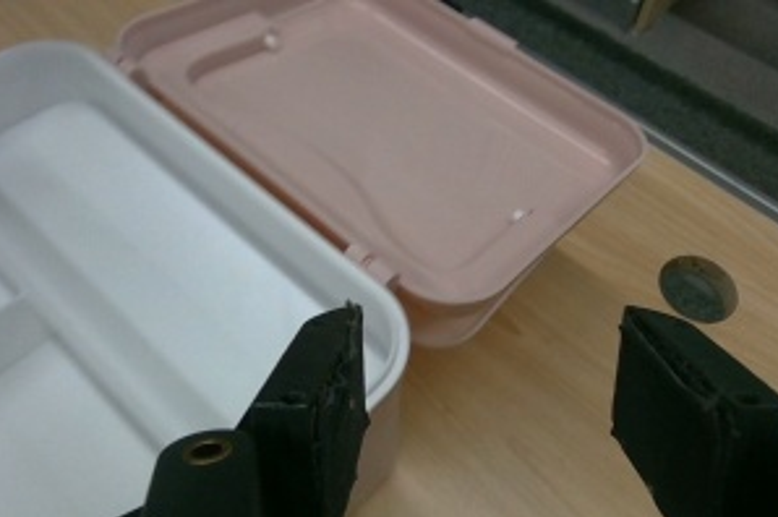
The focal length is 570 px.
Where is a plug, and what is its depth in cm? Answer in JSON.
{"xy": [695, 285], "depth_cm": 35.9}
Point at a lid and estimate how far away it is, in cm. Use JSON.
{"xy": [387, 129], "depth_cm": 27.9}
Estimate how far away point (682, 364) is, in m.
0.08
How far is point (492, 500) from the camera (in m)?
0.28
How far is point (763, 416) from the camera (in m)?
0.07
